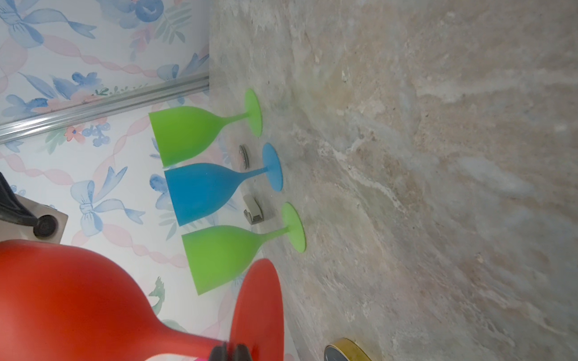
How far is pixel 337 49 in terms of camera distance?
267 millimetres

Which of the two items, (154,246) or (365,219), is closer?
(365,219)

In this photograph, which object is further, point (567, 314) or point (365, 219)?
point (365, 219)

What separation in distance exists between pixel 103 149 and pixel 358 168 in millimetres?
726

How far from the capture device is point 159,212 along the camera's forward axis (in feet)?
2.376

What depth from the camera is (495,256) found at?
192mm

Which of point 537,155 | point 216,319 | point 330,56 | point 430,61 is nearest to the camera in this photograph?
point 537,155

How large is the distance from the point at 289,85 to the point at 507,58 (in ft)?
0.758

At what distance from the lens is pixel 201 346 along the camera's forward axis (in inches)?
4.42

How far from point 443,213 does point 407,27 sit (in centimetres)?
11.0

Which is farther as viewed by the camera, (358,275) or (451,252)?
(358,275)

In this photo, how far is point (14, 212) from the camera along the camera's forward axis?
154 millimetres

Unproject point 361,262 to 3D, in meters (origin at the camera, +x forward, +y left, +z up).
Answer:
(0.323, -0.069, -0.079)

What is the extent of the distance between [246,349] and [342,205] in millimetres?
247

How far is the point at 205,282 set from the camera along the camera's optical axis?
387mm

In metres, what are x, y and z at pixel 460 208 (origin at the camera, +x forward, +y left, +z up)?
(0.204, -0.099, -0.016)

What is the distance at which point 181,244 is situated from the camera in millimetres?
712

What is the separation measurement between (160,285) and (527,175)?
2.278 feet

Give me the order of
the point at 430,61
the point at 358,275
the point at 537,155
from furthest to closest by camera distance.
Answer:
the point at 358,275 → the point at 430,61 → the point at 537,155

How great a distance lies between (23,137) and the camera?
688mm

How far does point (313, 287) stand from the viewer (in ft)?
1.526

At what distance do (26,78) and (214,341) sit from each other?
796mm

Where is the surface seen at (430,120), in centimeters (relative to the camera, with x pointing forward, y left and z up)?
(20.6, -8.2, 3.4)
